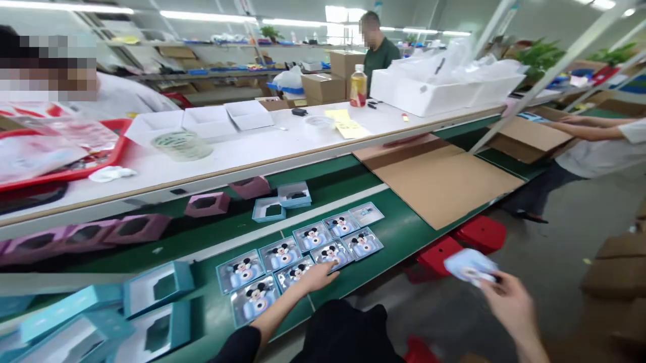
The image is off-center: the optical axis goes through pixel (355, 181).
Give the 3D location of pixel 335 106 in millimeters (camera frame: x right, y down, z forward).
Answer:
(-90, -453, 725)

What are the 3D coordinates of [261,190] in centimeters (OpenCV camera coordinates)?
(-50.7, 6.9, 86.3)

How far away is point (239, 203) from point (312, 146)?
2.398ft

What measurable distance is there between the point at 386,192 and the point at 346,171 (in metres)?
0.34

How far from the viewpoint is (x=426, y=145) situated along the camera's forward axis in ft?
4.15

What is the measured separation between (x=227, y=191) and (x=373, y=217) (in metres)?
0.74

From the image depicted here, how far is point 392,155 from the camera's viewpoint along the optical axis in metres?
1.18

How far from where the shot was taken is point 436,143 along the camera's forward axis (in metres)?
1.28

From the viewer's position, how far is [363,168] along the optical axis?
3.542ft

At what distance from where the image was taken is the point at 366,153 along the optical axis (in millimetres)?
1157

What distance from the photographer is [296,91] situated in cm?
244.2

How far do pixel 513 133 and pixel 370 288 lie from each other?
181.8 centimetres

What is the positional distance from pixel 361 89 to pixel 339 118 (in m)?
0.23

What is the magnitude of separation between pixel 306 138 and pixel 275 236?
0.59 m

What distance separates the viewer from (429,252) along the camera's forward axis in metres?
0.98

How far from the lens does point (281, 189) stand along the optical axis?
0.78 meters

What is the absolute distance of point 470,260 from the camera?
36.3cm

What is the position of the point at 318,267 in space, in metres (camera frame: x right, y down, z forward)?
(-0.101, 0.324, 0.446)
